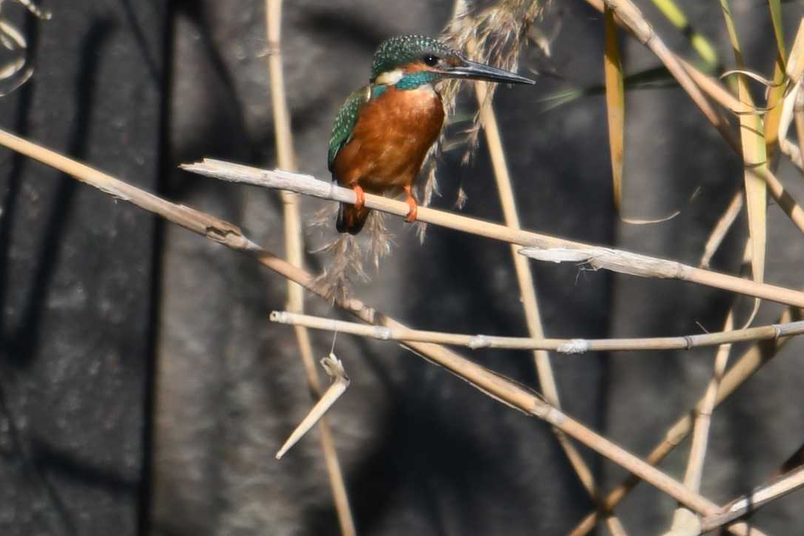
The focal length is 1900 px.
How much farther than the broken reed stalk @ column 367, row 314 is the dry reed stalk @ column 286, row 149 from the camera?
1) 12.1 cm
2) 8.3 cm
1
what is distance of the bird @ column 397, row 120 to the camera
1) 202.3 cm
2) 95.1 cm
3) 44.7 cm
2
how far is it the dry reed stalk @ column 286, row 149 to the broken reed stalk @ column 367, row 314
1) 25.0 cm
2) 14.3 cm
2
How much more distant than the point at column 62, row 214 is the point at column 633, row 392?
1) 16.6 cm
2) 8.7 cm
1
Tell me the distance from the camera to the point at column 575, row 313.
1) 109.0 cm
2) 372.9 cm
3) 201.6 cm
1
